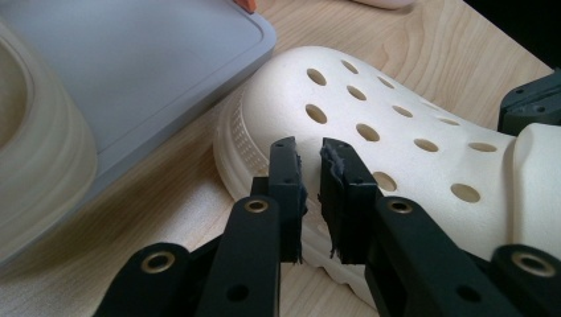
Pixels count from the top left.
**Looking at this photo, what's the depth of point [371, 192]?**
Its depth is about 0.074 metres.

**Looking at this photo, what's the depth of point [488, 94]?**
Its depth is about 0.282 metres.

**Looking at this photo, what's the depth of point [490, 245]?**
Its depth is about 0.084 metres.

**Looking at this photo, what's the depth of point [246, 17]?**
Its depth is about 0.206 metres.

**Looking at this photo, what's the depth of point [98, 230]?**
Its depth is about 0.129 metres.

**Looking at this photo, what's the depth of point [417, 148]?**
Its depth is about 0.101 metres.

